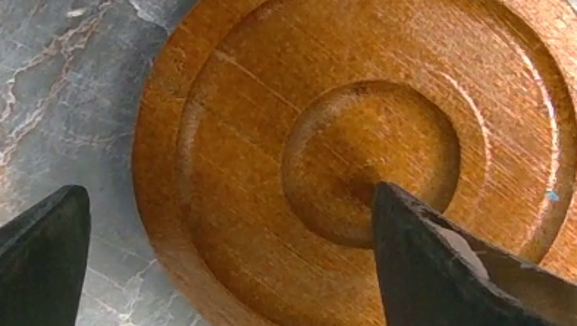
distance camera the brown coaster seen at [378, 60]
Roughly 14.2 cm.
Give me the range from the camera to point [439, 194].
It's about 15.2 cm away.
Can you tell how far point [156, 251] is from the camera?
Its depth is about 15.7 cm.
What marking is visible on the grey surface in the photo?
The grey surface has irregular, paler veins resembling those of marble or stone.
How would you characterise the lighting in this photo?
Fairly bright, with some glossy highlights.
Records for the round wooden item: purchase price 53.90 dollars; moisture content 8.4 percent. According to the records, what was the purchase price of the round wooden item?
53.90 dollars
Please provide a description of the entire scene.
A round brown wooden object with concentric circular grooves lies on a grey surface with paler veins. Dark gripper fingers extend into view from the lower left and lower right. The wooden object continues beyond the edges of the photo.
